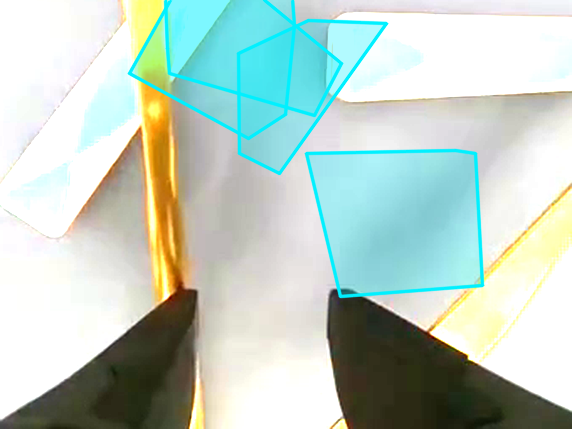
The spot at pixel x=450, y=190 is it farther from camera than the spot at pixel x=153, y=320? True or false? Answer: True.
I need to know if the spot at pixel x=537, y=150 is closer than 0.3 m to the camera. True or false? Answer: True.
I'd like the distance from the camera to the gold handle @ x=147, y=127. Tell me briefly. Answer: Maybe 0.099 m.
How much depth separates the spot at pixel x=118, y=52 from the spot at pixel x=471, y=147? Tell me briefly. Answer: My estimate is 0.024 m.
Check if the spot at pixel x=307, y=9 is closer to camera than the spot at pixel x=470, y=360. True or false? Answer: False.
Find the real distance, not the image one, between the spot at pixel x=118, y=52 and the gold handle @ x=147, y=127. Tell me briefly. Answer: Roughly 0.014 m in a straight line.
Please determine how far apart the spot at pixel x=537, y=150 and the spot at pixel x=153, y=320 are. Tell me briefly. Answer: 0.084 m or so.
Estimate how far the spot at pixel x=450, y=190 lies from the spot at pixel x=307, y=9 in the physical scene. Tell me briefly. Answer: That's roughly 0.048 m.
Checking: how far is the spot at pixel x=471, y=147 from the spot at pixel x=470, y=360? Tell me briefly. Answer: roughly 0.052 m
